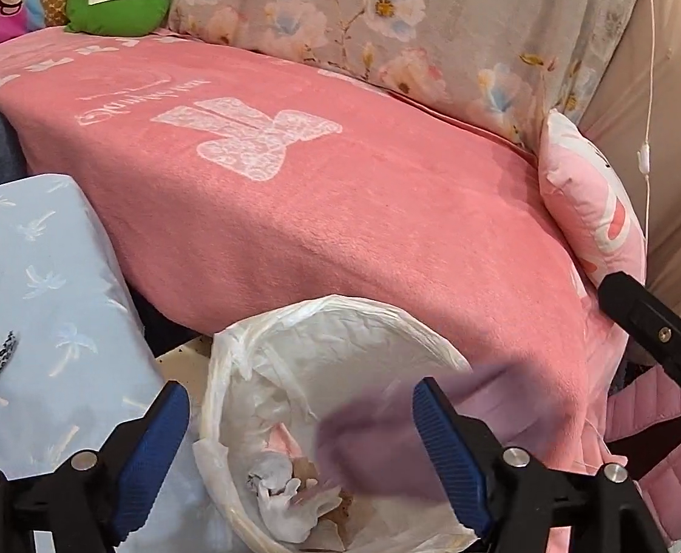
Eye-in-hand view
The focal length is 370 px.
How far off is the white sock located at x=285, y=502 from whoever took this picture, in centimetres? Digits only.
38.4
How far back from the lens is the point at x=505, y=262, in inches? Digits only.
18.0
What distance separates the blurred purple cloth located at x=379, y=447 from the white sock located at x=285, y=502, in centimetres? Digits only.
13.1
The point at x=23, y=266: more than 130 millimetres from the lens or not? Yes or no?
yes
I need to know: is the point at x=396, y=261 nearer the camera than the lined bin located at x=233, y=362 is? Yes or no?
no
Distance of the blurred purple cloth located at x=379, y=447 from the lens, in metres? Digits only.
0.408
